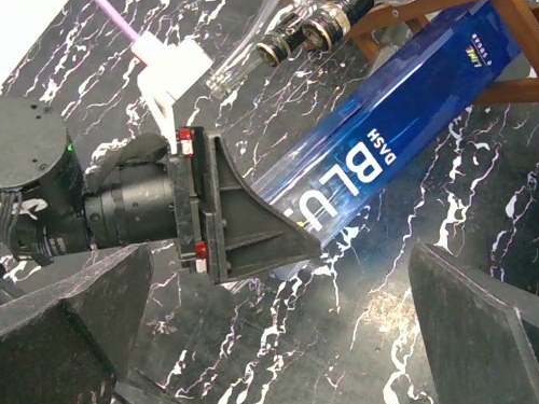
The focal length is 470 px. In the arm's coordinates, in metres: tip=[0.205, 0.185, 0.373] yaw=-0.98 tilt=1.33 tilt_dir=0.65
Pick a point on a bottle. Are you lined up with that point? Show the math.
Bottle: at (353, 154)
Going straight down, the gripper lands at: (364, 363)
Gap right in the picture ≈ 0.017 m (measured parallel to the ground, though from here the point appears left of the landing spot)
Gap up in the picture ≈ 0.127 m
Picture right, in the arm's axes = (cos(yaw), sin(yaw)) = (cos(-0.98), sin(-0.98)) = (0.557, -0.830)
Picture up, in the arm's axes = (-sin(yaw), cos(yaw)) = (0.830, 0.557)
Move = gap right * picture right + gap up * picture up = 0.017 * (0.557, -0.830) + 0.127 * (0.830, 0.557) = (0.115, 0.057) m
Target = tip + move = (0.205, 0.185) + (0.115, 0.057) = (0.320, 0.242) m
Length of the move = sqrt(0.115^2 + 0.057^2) = 0.128 m
Lined up (within 0.02 m)? 0.128 >= 0.02, so no
